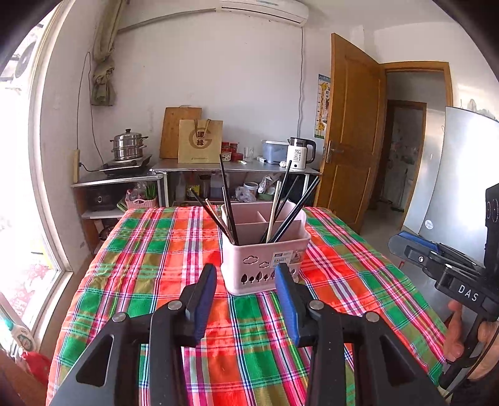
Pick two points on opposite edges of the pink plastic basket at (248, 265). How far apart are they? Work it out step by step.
True size: about 17.3 cm
Opposite edges: (265, 202), (265, 290)
Size in the image = 290 - 202 = 88 px
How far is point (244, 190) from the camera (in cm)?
162.2
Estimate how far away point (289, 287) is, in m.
0.089
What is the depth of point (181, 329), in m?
0.066
